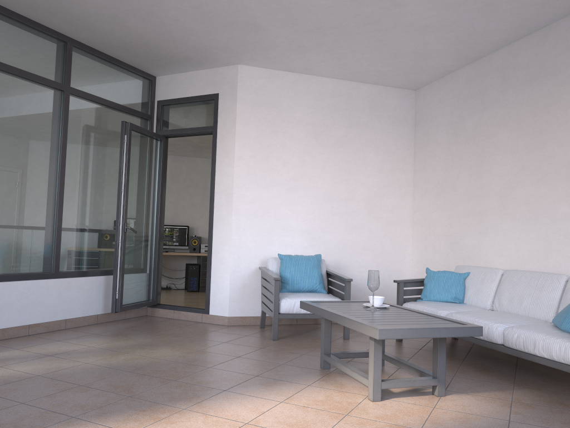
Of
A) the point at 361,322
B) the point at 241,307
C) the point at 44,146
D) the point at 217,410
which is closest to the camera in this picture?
the point at 217,410

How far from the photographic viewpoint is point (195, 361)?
3.78 metres

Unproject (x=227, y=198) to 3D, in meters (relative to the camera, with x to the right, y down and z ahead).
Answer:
(-0.64, -0.17, 5.49)

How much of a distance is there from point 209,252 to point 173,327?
902 mm

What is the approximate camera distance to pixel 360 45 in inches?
192

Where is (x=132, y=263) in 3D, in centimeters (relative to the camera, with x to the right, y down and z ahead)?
(-167, 55, 542)

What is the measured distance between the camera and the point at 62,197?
16.0 ft

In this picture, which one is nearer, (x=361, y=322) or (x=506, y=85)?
(x=361, y=322)

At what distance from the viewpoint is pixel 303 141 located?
18.8 feet

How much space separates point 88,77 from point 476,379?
461cm

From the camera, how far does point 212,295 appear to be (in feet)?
18.0

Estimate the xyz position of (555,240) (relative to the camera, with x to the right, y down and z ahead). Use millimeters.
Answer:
(2260, 221, 4128)

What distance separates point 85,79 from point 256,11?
207 cm

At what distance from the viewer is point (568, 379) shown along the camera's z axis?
3.65 metres

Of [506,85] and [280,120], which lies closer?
[506,85]

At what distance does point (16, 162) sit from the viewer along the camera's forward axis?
4.46m

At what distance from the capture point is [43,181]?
4.71 metres

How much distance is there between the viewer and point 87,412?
8.60 feet

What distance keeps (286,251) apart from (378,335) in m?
2.94

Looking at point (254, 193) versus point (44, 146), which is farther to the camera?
point (254, 193)

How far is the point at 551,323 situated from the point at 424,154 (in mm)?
2740

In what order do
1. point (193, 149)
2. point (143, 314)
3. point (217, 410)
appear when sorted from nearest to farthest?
point (217, 410)
point (143, 314)
point (193, 149)

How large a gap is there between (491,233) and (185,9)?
3533mm
